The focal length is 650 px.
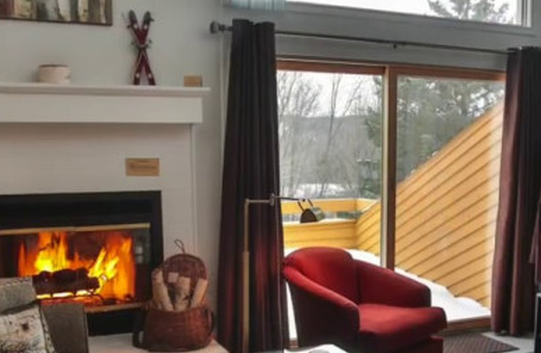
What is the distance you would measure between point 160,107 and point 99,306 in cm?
119

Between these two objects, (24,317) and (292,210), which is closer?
(24,317)

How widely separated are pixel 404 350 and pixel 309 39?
204 centimetres

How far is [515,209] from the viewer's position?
15.3 ft

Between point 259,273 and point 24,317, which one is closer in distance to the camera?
point 24,317

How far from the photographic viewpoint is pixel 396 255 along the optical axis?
4.64 m

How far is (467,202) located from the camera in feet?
16.1

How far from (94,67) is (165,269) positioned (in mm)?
1210

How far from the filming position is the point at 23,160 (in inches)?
141

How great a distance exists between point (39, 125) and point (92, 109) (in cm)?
36

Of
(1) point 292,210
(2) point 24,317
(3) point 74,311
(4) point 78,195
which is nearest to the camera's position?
(2) point 24,317

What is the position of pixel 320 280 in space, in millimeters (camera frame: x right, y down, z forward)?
(305, 630, 3863)

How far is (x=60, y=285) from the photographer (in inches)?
146

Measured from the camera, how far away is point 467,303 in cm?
494

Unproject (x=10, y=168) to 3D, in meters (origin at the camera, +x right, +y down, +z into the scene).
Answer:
(-1.40, -0.04, 3.56)

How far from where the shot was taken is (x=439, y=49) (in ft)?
15.1

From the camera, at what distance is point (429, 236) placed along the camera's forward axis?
15.6ft

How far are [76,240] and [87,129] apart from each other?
63 cm

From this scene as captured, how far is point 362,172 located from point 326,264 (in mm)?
884

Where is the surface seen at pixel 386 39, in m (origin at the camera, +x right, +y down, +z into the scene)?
(0.79, -0.92, 4.44)

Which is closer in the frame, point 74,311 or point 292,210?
point 74,311

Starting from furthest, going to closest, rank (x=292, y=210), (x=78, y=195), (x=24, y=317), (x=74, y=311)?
(x=292, y=210) → (x=78, y=195) → (x=74, y=311) → (x=24, y=317)

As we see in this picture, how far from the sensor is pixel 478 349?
4.33 metres
